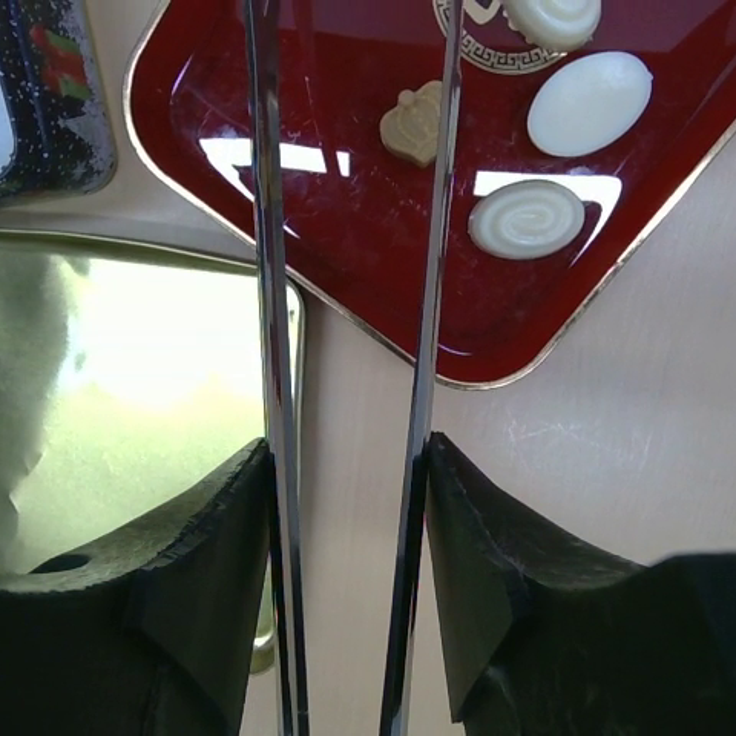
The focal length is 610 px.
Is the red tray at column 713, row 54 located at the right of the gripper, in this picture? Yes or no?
Yes

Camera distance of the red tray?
19.4 cm

